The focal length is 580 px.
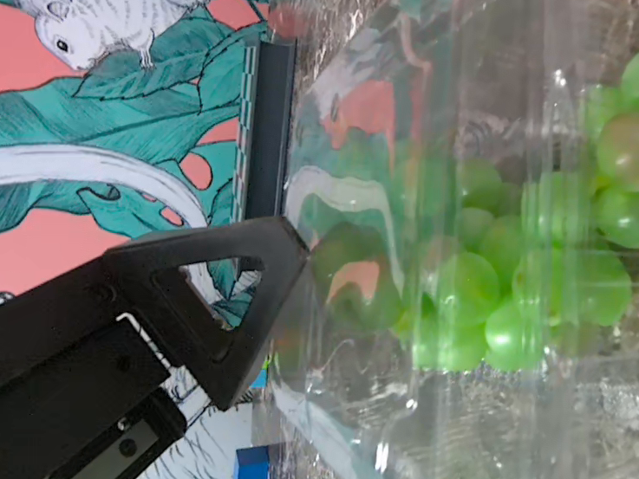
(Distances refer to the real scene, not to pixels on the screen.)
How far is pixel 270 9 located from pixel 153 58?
0.545ft

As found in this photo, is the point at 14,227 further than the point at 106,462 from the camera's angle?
Yes

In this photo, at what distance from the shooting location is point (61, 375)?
208mm

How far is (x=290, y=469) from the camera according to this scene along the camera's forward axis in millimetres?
571

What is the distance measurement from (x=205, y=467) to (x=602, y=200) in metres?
0.78

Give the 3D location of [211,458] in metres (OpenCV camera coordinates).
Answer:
(-0.120, 0.256, 0.836)

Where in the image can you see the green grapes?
(536, 246)

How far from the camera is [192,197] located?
85.5 cm

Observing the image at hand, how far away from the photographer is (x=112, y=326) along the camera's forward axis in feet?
0.74

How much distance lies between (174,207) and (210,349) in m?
0.65

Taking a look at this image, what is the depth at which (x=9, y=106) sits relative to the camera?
2.697 feet

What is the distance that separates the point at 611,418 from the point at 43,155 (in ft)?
2.58

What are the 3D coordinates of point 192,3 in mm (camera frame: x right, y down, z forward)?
(-161, -305, 876)

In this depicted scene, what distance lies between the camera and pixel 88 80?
2.761 feet

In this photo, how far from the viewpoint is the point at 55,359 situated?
0.21 meters

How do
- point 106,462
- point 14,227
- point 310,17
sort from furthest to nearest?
1. point 14,227
2. point 310,17
3. point 106,462

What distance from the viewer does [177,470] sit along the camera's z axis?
32.54 inches
